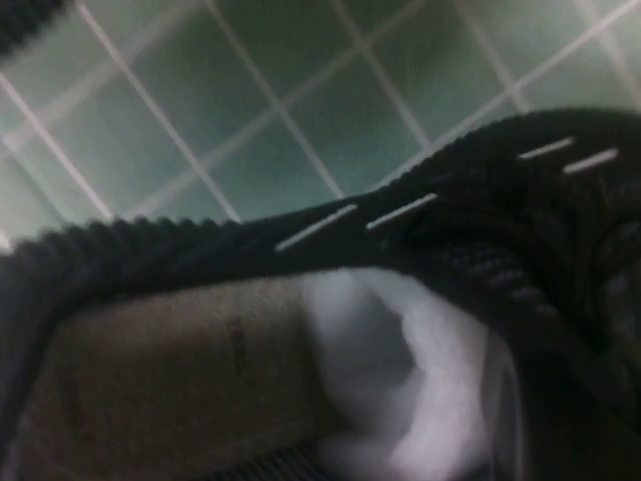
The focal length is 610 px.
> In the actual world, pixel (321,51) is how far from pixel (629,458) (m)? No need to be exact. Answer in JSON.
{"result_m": 0.25}
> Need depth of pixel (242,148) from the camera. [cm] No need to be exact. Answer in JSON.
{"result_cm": 29}
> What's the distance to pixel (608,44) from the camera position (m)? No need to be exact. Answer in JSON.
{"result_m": 0.28}
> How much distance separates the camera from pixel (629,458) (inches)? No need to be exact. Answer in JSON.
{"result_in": 3}
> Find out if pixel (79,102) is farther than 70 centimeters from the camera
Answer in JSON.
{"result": false}
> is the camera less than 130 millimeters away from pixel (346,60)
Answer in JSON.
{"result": false}
